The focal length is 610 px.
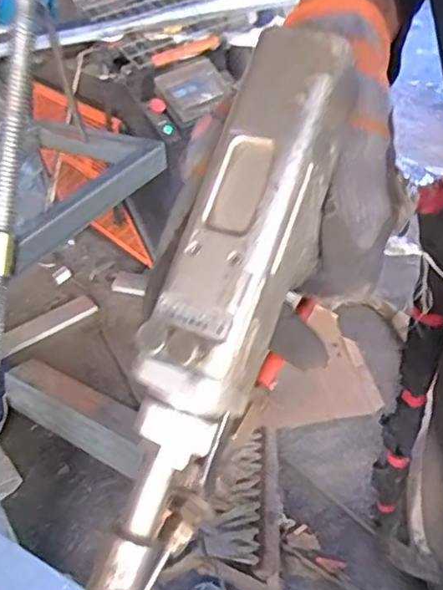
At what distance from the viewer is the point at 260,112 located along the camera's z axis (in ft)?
0.69

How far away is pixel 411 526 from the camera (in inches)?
48.38

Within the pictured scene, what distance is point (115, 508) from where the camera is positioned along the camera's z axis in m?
1.34

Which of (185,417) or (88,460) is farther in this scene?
(88,460)

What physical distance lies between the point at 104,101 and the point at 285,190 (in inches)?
57.67

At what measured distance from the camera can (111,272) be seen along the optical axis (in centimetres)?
207.0

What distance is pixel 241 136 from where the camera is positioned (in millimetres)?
210

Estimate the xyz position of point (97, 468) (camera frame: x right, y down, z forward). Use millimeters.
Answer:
(-291, 407, 1423)

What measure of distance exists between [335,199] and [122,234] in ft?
5.33

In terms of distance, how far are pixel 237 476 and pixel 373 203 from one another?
39.20 inches

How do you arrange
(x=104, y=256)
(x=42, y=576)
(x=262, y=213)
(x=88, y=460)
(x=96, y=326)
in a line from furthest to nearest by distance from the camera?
(x=104, y=256)
(x=96, y=326)
(x=88, y=460)
(x=42, y=576)
(x=262, y=213)

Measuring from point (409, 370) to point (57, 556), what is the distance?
2.980 ft

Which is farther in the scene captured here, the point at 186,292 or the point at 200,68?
the point at 200,68

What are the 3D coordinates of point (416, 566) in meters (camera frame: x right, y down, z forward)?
(0.337, 0.469, 1.073)

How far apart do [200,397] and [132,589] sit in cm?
6.7

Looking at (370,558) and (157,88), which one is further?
(157,88)

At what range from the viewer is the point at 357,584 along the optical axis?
1.17 meters

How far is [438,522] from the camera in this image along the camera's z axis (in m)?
0.77

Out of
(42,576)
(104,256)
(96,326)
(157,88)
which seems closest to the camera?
(42,576)

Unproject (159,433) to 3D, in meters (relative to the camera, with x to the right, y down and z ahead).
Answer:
(-0.021, 0.045, 0.200)

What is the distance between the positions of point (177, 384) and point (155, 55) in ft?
5.01

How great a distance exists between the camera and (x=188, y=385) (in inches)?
7.61

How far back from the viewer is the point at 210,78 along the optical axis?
5.555 feet
